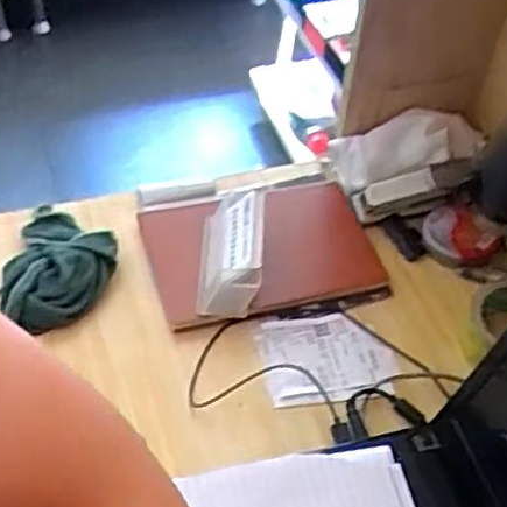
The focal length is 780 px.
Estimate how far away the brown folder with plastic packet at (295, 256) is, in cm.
74.1
